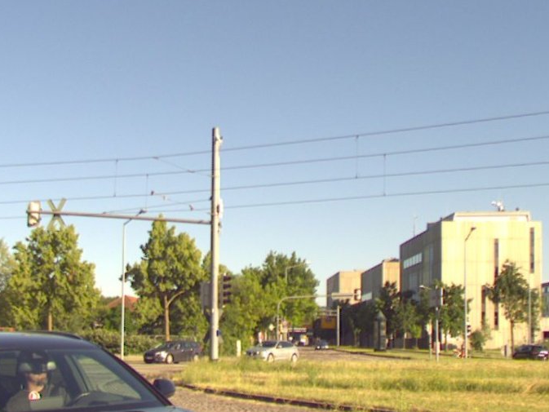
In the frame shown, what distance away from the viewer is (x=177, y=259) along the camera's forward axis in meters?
59.8

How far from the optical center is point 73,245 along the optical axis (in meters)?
54.5

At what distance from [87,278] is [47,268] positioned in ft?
9.27

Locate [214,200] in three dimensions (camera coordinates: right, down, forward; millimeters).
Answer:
(-2266, -179, 29669)

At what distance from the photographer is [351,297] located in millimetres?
70418

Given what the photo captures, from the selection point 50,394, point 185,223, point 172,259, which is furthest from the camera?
point 172,259

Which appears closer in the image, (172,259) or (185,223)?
(185,223)

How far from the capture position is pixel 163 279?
60.4m

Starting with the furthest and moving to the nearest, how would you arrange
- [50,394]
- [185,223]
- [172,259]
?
[172,259]
[185,223]
[50,394]

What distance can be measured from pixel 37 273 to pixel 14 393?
2055 inches

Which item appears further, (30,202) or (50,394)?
(30,202)

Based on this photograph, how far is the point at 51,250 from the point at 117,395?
5153 cm

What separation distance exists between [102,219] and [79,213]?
1.04m

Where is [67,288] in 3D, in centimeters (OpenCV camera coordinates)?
(-1354, 516, 5162)

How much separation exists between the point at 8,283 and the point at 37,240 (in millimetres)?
6863

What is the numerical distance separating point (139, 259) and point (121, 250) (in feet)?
16.1

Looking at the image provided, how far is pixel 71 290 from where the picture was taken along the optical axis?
2048 inches

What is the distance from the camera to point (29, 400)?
16.7ft

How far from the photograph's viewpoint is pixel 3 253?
2369 inches

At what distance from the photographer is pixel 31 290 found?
5255 cm

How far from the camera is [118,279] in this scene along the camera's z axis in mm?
59979

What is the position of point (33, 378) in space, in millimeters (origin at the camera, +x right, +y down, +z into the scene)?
(-1959, 1360, 6347)
